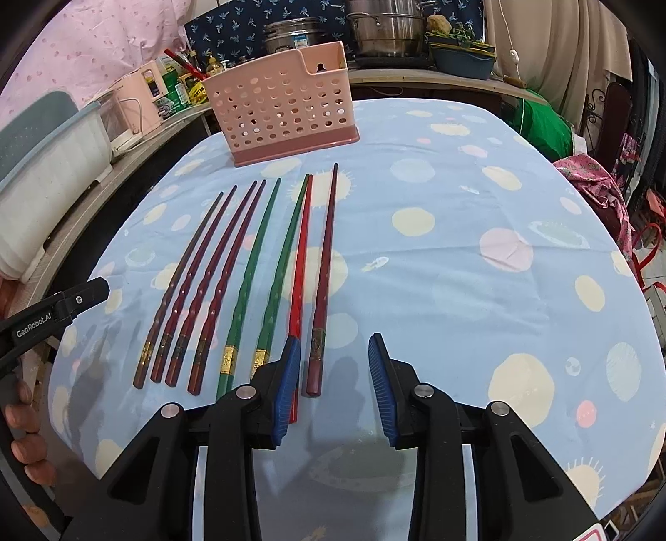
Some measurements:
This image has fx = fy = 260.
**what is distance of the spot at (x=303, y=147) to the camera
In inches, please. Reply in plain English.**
Measured from the camera, the spot at (x=303, y=147) is 12.3 inches away.

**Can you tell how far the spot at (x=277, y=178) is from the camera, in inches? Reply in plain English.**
From the viewpoint of this photo, the spot at (x=277, y=178) is 11.0 inches away.

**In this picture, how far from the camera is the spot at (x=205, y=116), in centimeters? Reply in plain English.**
From the lens, the spot at (x=205, y=116) is about 62.3 centimeters away.

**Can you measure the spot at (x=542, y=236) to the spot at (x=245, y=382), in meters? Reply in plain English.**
The segment joining the spot at (x=542, y=236) and the spot at (x=245, y=382) has a length of 0.253 meters.

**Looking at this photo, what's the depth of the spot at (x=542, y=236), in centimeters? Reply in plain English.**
The spot at (x=542, y=236) sits 16.7 centimeters from the camera.

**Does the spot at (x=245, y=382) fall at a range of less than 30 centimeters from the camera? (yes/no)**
Yes

